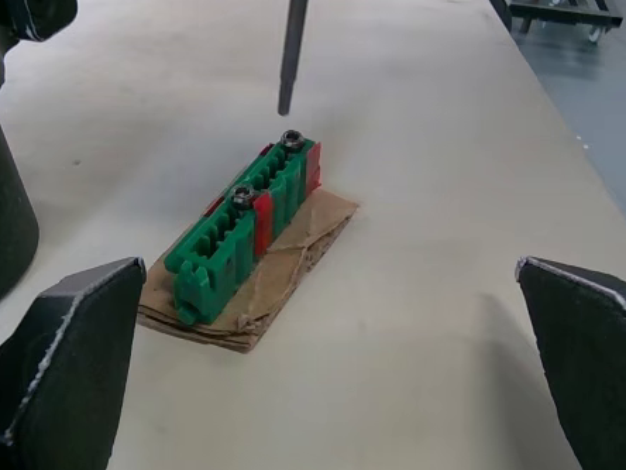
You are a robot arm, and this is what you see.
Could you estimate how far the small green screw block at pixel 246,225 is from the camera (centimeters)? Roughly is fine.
approximately 10 cm
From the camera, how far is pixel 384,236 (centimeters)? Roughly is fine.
approximately 13 cm
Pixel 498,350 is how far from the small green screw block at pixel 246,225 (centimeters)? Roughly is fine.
approximately 5 cm
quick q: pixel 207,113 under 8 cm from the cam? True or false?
false
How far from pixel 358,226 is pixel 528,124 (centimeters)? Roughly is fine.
approximately 7 cm
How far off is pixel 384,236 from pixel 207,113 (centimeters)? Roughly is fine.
approximately 7 cm
